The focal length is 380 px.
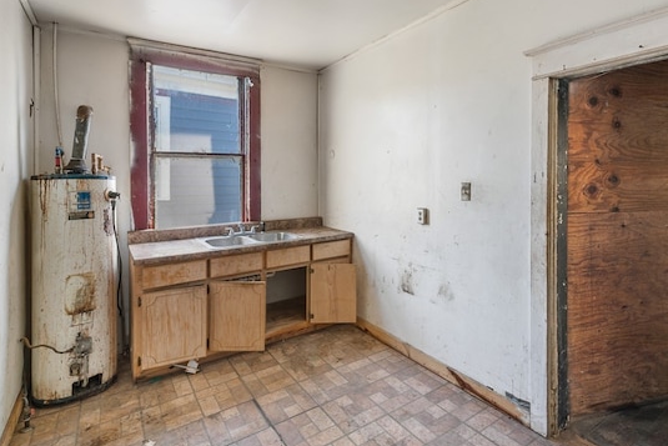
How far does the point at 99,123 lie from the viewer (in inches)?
117

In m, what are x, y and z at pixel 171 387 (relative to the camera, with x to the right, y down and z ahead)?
(-1.09, 1.11, 2.52)

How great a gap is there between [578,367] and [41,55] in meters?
4.02

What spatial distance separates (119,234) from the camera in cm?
305

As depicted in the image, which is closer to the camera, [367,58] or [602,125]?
[602,125]

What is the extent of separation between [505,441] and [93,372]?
2498 millimetres

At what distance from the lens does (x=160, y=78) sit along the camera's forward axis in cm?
325

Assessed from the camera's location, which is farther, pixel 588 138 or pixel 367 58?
pixel 367 58

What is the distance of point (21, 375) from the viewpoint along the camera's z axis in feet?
7.59

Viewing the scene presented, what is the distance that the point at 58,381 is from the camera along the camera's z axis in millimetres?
2315

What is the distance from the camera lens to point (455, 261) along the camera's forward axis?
2.46 m

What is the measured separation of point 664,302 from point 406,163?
1854mm

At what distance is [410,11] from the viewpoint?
2.55 m

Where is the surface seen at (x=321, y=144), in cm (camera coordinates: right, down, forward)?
(-12, -81, 396)

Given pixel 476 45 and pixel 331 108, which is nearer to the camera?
pixel 476 45

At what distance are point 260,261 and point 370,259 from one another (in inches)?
37.5

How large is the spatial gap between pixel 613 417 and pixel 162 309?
2.87 metres

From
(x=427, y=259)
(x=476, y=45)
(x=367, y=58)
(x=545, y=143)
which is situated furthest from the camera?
(x=367, y=58)

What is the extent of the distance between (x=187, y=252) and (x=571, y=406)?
8.44 feet

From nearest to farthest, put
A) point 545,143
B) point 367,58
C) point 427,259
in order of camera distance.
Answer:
point 545,143 < point 427,259 < point 367,58

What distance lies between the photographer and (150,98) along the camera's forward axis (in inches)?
126

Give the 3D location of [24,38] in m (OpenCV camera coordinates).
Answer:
(-1.94, -1.16, 2.51)

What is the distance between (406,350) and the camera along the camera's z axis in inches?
113
